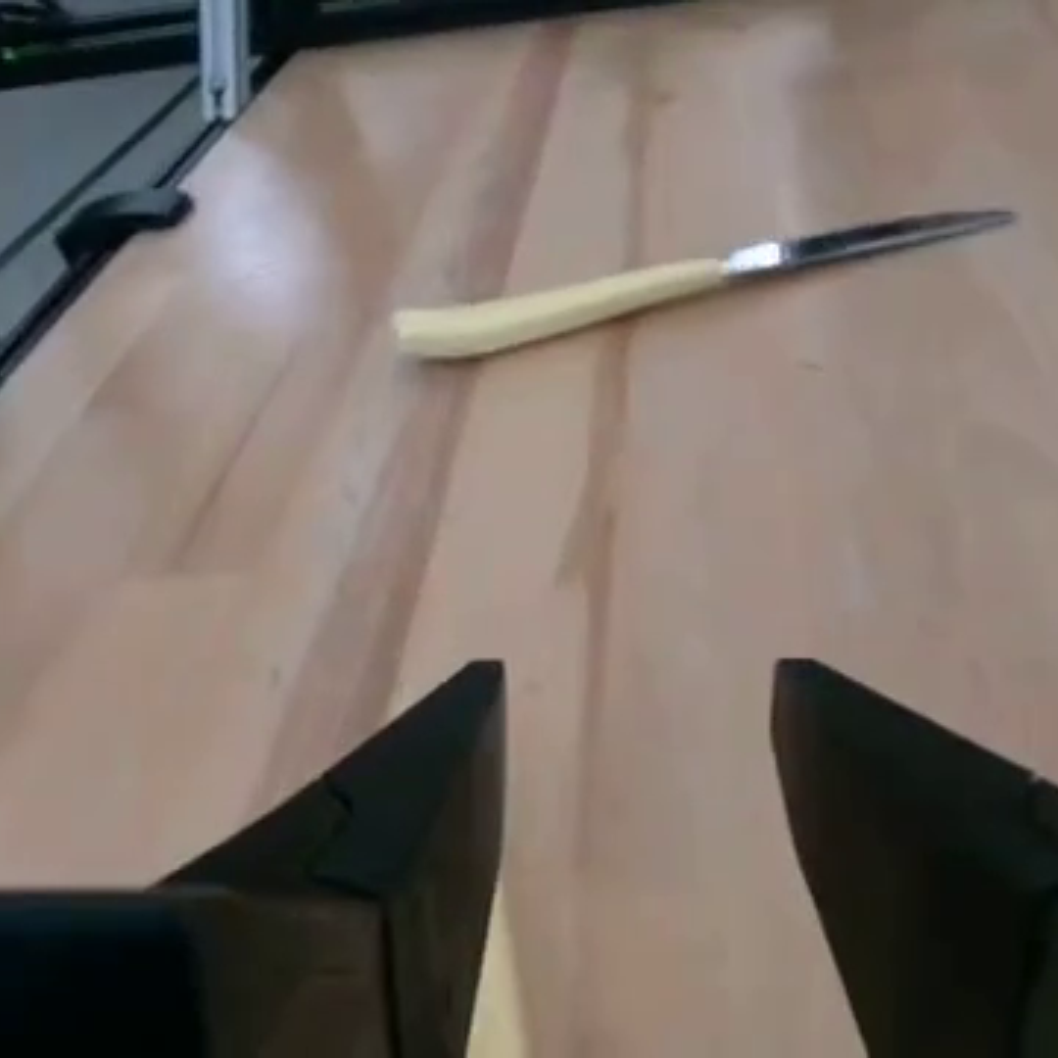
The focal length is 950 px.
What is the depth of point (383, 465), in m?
0.28
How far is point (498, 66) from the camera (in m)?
0.53
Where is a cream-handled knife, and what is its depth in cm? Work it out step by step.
Position in the image: (459, 333)
Endpoints: (397, 341), (992, 229)
Size in the image = √((992 - 397)² + (341 - 229)²) = 605 px
True size ≈ 20.5 cm
Depth = focal length × true size / size in the image = 950 × 20.5 / 605 = 32.2 cm
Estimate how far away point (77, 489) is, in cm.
29.3
